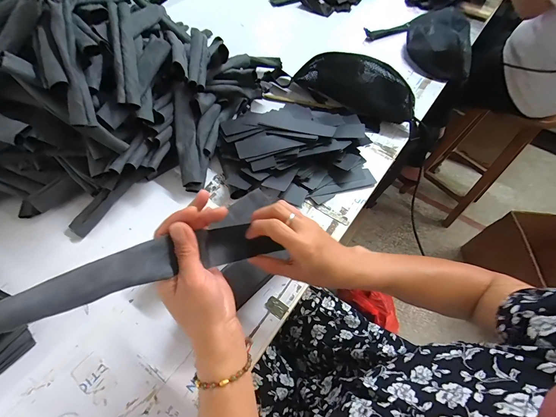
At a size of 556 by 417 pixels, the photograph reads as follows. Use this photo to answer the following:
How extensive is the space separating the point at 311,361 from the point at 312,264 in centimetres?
33.0

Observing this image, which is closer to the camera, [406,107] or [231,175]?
[231,175]

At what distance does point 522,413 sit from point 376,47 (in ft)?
2.90

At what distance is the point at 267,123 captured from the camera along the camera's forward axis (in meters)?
0.57

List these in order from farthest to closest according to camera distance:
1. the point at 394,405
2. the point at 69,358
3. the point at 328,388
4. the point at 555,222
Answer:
the point at 555,222 → the point at 328,388 → the point at 69,358 → the point at 394,405

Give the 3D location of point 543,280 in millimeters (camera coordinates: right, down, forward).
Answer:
(1036, 280, 1104)

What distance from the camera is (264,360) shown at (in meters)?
0.53

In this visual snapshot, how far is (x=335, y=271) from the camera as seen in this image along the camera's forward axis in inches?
12.92

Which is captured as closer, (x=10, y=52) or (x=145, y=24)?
(x=10, y=52)

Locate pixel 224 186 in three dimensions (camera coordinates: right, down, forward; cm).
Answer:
(-10.2, -4.2, 53.9)

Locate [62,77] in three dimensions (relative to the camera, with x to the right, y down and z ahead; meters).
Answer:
(-0.301, -0.183, 0.396)

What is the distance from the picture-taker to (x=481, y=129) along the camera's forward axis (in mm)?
1115

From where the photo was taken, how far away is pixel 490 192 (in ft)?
4.89

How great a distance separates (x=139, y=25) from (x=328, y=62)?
0.39m

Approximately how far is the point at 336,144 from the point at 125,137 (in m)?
0.38

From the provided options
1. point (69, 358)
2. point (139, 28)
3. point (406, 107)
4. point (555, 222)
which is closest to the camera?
point (69, 358)

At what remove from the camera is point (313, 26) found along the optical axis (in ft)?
3.26

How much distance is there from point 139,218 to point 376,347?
1.651 feet

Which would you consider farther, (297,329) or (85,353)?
(297,329)

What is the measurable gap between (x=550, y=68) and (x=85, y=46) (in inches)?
40.58

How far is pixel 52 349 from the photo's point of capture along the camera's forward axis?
1.264 feet

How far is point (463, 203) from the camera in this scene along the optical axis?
4.213ft

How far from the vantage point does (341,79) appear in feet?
2.16
